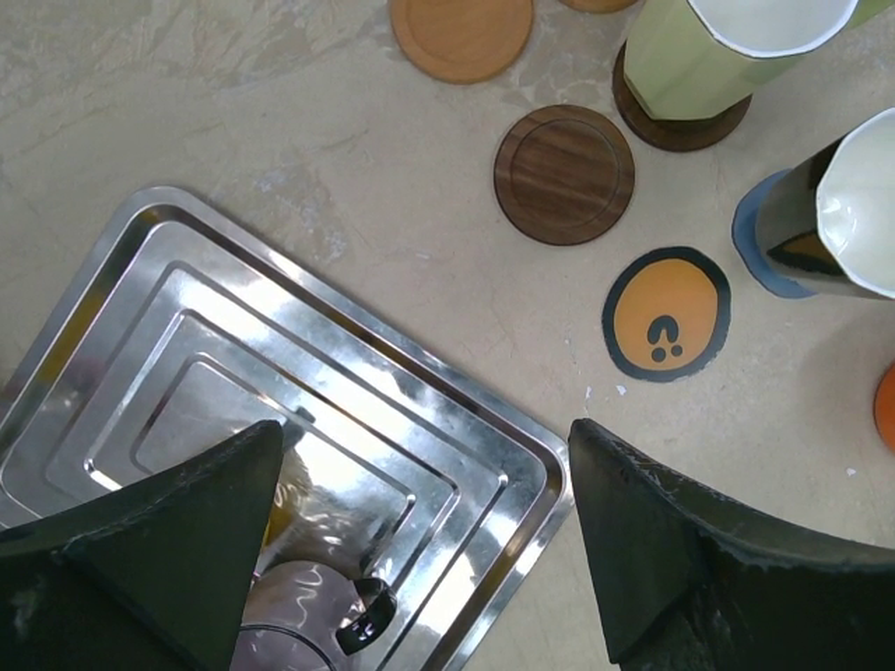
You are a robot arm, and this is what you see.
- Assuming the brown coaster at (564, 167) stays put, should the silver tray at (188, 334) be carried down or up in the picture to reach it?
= up
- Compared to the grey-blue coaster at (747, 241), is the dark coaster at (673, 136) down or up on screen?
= up
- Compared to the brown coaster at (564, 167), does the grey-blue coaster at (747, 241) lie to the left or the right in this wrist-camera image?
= right
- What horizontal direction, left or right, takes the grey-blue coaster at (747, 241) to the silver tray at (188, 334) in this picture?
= left
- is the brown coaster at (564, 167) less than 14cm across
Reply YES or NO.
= YES
